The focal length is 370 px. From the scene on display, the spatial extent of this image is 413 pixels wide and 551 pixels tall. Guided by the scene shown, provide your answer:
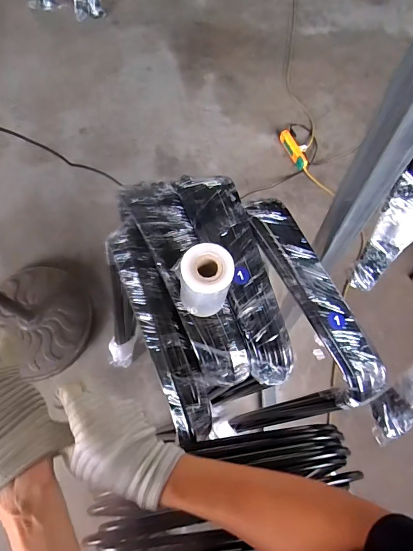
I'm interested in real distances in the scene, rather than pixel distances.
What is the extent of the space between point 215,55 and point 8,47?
1.134 meters

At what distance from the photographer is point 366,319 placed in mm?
1396

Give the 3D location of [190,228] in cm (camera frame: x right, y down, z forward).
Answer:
(-2.4, -6.9, 55.3)

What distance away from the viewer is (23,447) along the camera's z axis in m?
0.351

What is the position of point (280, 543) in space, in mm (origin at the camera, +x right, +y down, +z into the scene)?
(59, 213, 298)

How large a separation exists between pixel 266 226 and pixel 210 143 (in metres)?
1.217

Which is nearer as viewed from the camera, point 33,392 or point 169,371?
point 33,392

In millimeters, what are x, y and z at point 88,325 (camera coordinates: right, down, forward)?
(-424, 181, 1346)

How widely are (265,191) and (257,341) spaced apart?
1183 millimetres

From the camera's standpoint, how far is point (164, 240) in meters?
0.543

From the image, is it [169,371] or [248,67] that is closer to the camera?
[169,371]

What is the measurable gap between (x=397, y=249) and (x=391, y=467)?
835mm

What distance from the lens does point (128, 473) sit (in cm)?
33.1

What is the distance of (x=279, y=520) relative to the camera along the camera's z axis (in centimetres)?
30.4

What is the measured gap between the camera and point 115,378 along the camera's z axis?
4.334 feet

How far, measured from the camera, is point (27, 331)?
4.181 feet

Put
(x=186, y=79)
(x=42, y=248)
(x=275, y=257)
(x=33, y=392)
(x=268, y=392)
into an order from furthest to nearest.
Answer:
(x=186, y=79)
(x=42, y=248)
(x=268, y=392)
(x=275, y=257)
(x=33, y=392)

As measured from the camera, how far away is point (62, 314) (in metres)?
1.330

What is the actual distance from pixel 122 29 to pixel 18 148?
830mm

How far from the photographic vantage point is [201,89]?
1784mm

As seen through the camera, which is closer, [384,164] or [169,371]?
[384,164]

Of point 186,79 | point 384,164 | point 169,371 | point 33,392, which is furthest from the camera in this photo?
point 186,79

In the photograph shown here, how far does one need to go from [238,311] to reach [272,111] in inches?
55.55
